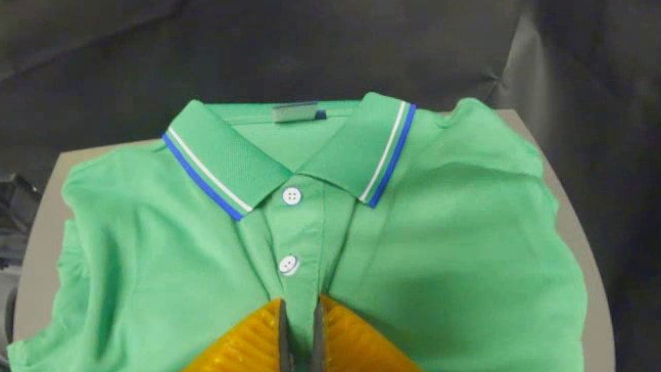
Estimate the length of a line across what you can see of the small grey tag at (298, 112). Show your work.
Actual span ≈ 3.3 cm
Edges: (273, 114), (325, 111)
Apparent span = √((325 - 273)² + (114 - 111)²) = 52 px
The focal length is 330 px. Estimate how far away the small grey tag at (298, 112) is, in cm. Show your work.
Depth = focal length × actual span / apparent span = 330 × 3.3 / 52 = 20.9 cm
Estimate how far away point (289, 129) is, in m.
0.197
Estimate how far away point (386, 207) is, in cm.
16.1
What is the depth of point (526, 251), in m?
0.129
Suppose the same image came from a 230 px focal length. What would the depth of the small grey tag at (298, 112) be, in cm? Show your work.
Depth = focal length × actual span / apparent span = 230 × 3.3 / 52 = 14.6 cm
